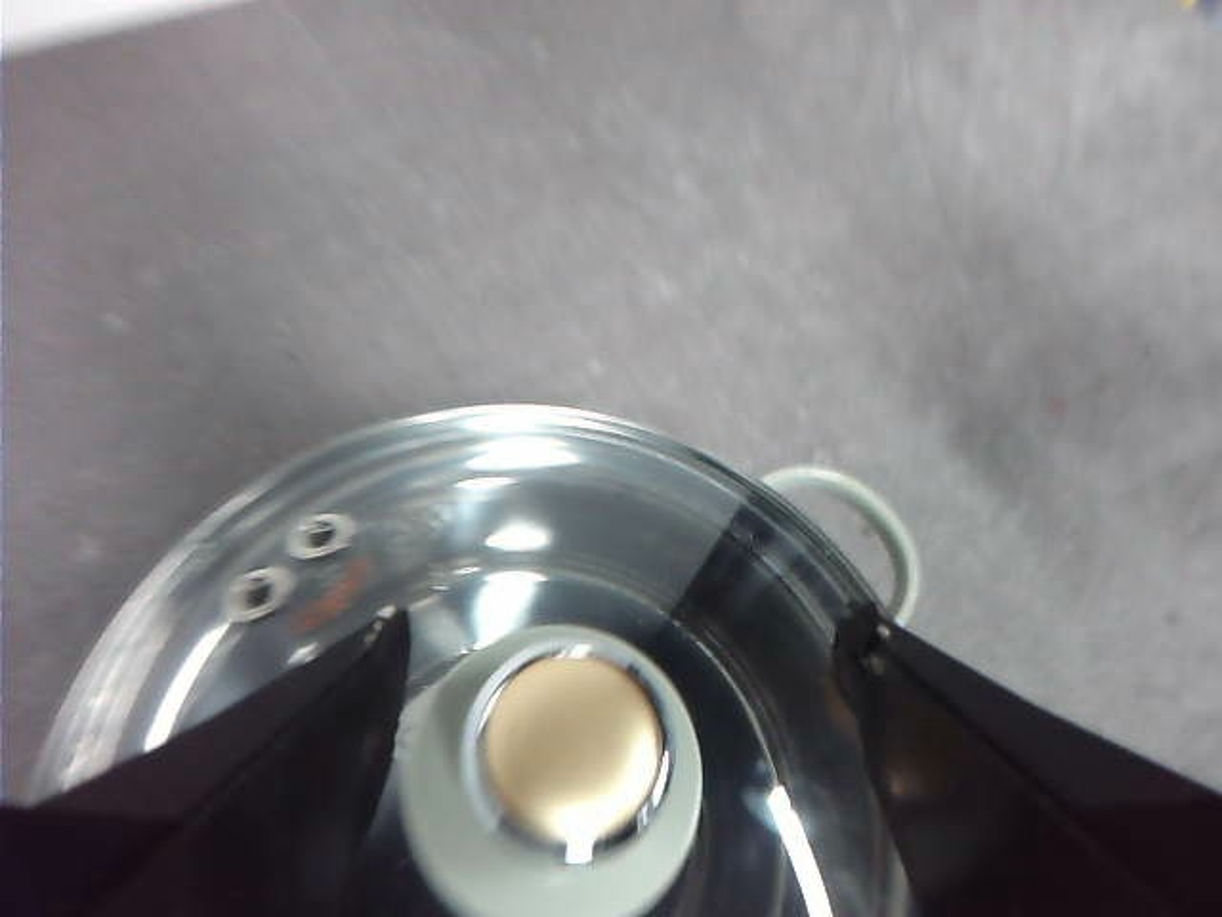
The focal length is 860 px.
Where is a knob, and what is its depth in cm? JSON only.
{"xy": [569, 755], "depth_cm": 18.6}
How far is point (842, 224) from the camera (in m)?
0.557
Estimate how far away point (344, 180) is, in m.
0.512
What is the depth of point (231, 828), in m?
0.084
